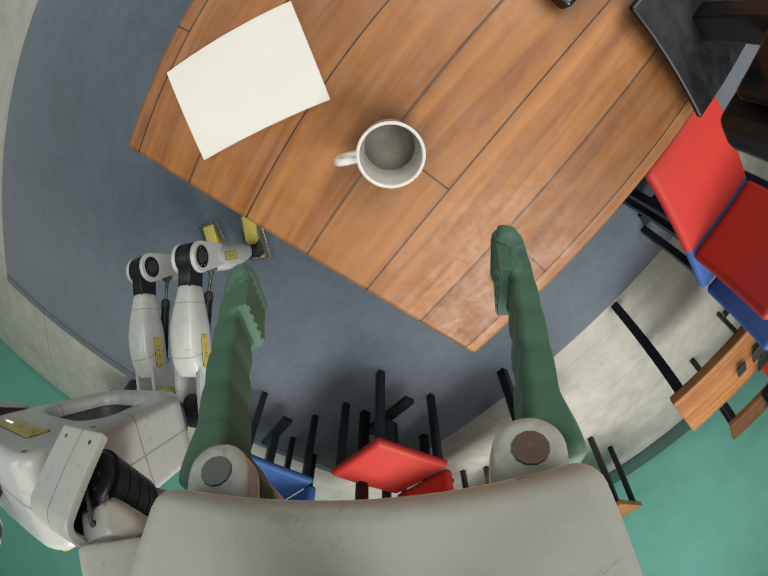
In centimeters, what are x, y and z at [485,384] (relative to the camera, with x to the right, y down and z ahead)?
(59.7, 56.8, 184.4)

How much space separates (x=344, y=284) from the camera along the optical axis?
1476 millimetres

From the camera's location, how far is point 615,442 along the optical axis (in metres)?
2.447

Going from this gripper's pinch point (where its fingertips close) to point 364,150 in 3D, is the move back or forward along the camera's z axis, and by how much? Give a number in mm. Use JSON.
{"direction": "forward", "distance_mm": 304}

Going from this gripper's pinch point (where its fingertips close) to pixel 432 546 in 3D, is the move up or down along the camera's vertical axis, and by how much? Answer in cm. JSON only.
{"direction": "down", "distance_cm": 5.2}

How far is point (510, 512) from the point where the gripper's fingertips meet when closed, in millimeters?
143

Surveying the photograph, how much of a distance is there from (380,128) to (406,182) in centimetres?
11.6

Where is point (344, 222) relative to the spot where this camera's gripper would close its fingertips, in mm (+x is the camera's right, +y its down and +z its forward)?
(-61, -101, 379)

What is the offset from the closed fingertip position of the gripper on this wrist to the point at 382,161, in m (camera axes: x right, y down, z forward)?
(0.004, -0.187, 0.317)

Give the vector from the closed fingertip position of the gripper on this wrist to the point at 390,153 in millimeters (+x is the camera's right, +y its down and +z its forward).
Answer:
(16, -198, 311)

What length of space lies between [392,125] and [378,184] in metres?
0.117

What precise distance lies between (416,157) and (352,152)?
0.095 m

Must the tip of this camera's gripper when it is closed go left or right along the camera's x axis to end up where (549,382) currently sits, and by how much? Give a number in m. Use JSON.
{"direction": "right", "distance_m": 0.052}

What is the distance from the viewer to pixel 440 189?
52.4 cm

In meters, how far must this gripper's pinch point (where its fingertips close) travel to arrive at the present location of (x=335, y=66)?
0.406

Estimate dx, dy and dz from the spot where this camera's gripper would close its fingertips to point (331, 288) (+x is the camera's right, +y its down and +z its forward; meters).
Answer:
(-0.230, 0.012, 1.311)

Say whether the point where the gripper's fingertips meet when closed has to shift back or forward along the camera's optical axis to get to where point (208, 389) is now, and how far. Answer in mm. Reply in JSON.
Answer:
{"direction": "back", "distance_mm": 78}

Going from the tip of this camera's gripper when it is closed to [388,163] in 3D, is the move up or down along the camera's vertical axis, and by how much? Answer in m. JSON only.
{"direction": "up", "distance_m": 0.184}

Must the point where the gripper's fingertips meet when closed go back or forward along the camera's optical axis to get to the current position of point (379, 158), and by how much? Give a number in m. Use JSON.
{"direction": "forward", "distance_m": 0.315}

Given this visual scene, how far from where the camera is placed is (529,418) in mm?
71
